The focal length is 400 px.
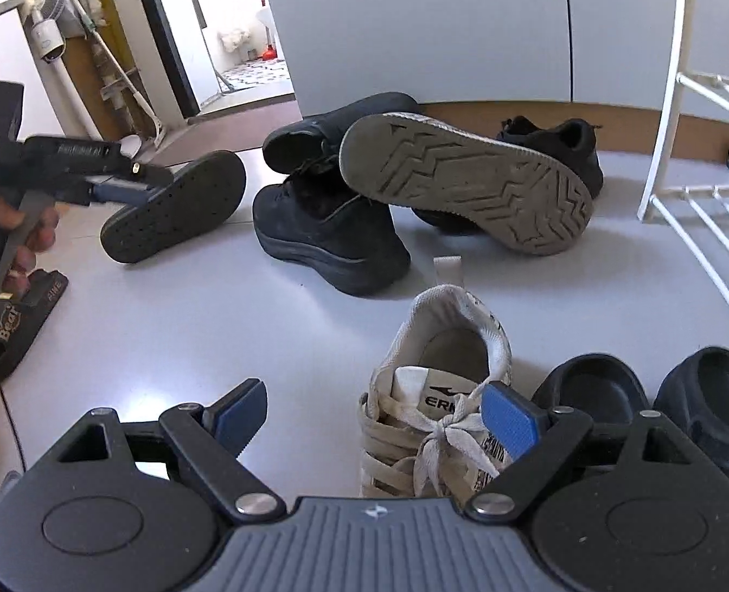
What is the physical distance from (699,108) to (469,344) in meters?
0.624

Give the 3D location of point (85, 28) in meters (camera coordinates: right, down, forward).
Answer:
(-1.010, -0.947, 0.931)

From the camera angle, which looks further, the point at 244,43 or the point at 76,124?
the point at 244,43

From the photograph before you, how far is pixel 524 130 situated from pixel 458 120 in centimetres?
17.6

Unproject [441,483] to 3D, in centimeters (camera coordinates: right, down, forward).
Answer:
(4.0, 9.9, 19.3)

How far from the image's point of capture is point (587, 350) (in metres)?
0.336

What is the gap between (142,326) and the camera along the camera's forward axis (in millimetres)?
506

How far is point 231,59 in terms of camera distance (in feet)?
7.806

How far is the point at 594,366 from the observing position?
266mm

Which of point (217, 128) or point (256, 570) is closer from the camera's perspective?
point (256, 570)

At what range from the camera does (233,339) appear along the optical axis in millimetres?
449

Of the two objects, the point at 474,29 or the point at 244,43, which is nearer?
the point at 474,29

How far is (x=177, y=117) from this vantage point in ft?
4.257

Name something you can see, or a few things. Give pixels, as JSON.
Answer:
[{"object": "white laced sneaker", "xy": [436, 412]}]

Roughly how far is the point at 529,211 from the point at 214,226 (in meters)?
0.496

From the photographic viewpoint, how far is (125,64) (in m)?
1.124

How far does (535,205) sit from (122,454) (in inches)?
16.45

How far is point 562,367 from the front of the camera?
0.269 metres
